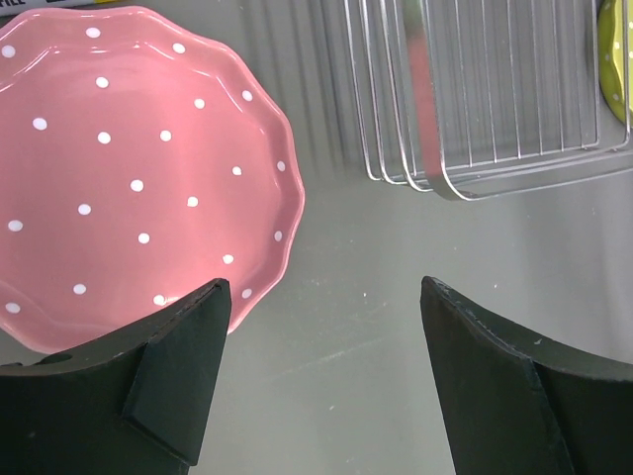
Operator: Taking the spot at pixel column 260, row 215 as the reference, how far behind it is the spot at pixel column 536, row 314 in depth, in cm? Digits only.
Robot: 14.5
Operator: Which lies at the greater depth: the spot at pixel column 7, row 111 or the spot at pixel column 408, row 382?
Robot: spot at pixel column 408, row 382
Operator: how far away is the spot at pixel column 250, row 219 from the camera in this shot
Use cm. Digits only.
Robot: 25.7
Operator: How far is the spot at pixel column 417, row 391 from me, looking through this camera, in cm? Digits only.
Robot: 34.3
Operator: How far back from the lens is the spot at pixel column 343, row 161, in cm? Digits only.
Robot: 29.4
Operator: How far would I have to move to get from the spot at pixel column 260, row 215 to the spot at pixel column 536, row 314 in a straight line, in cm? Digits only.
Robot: 31.8
